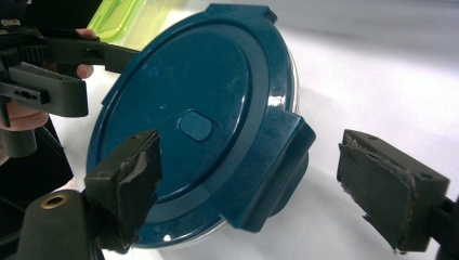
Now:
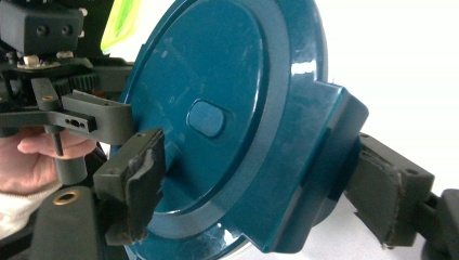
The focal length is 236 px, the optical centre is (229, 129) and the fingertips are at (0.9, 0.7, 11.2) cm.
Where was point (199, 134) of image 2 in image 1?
[188, 138]
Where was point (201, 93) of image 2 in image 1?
[193, 105]
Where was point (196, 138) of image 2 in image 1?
[185, 140]
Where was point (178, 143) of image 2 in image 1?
[167, 143]
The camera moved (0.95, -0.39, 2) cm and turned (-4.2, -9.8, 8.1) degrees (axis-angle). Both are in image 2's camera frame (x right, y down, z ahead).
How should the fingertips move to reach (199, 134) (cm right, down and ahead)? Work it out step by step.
Match in image 1: (188, 138)
Lens distortion: small
Without the rotation = (188, 138) rotated by (4.2, 9.8, -8.1) degrees = (229, 123)
Parallax in x = 229 - 199 = 30 px
Pixels from centre = 229 - 229 = 0 px
Depth = (focal length * move right - pixels from centre * move ahead) / parallax = (236 * 0.95 - 0 * 2) / 30 = (224.2 - 0) / 30 = 224.2 / 30 = 7.5 cm
Right of the camera = (x - centre x) * depth / focal length = (199 - 229) * 7.5 / 236 = -1.0 cm
Down from the camera = (y - centre y) * depth / focal length = (134 - 129) * 7.5 / 236 = 0.2 cm
Offset = (right, down, depth) - fingertips = (-1.0, 0.2, 7.5) - (0.9, 0.7, 11.2) = (-1.9, -0.5, -3.7) cm
Between the fingers? maybe
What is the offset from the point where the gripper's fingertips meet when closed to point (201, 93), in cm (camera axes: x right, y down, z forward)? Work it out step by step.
Match in image 1: (193, 105)
Lens distortion: small
Without the rotation = (193, 105) rotated by (4.2, 9.8, -8.1) degrees = (229, 90)
Parallax in x = 229 - 201 = 28 px
Pixels from centre = 229 - 229 = 0 px
Depth = (focal length * move right - pixels from centre * move ahead) / parallax = (236 * 0.95 - 0 * 2) / 28 = (224.2 - 0) / 28 = 224.2 / 28 = 8.0 cm
Right of the camera = (x - centre x) * depth / focal length = (201 - 229) * 8.0 / 236 = -0.9 cm
Down from the camera = (y - centre y) * depth / focal length = (93 - 129) * 8.0 / 236 = -1.2 cm
Offset = (right, down, depth) - fingertips = (-0.9, -1.2, 8.0) - (0.9, 0.7, 11.2) = (-1.8, -1.9, -3.2) cm
Between the fingers? no
